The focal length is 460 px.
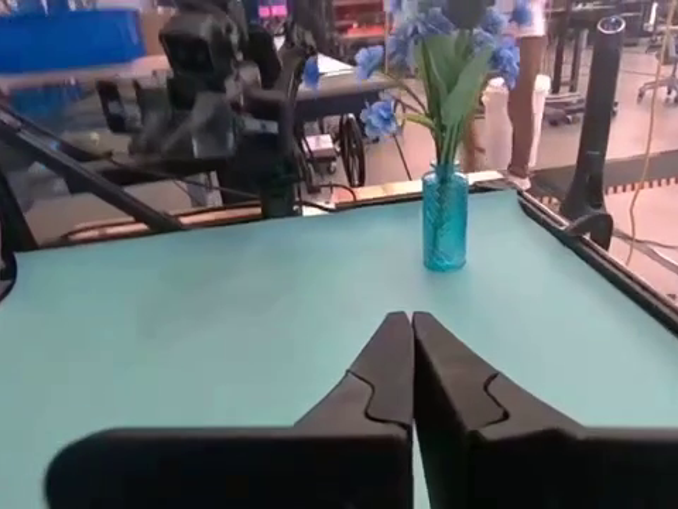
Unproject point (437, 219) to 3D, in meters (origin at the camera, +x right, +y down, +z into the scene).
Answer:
(0.115, -0.040, 0.530)

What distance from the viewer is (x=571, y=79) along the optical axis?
3872 millimetres

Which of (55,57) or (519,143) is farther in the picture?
(519,143)

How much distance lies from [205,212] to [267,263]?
227mm

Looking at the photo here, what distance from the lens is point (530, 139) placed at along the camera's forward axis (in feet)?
10.33

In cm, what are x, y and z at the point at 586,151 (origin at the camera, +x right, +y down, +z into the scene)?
(132.5, -54.7, 235.9)

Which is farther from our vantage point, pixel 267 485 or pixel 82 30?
pixel 82 30

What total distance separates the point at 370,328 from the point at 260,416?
0.14 m

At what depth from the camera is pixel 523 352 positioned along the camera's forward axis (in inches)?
16.64

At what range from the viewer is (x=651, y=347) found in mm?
408

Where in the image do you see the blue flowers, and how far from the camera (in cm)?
(454,36), 41.2 cm

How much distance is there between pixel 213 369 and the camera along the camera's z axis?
1.475 ft

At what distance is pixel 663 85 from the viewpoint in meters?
3.71

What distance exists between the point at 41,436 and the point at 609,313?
21.36 inches

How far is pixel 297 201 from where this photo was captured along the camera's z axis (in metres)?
0.71

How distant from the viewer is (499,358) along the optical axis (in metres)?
0.42
